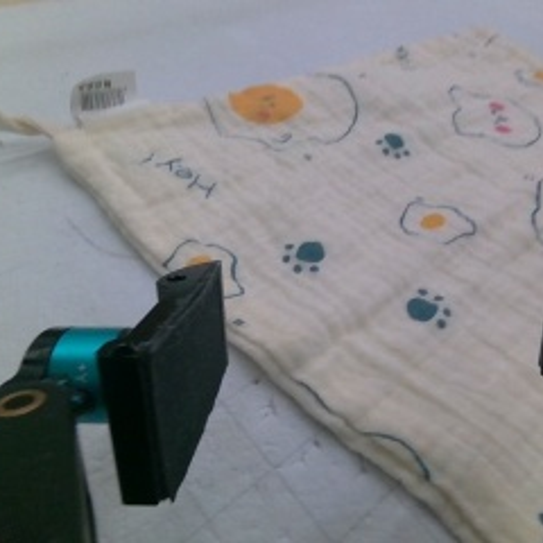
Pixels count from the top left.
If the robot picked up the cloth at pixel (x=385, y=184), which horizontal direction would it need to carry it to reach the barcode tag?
Left.

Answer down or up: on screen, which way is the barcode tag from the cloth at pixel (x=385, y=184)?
Up.

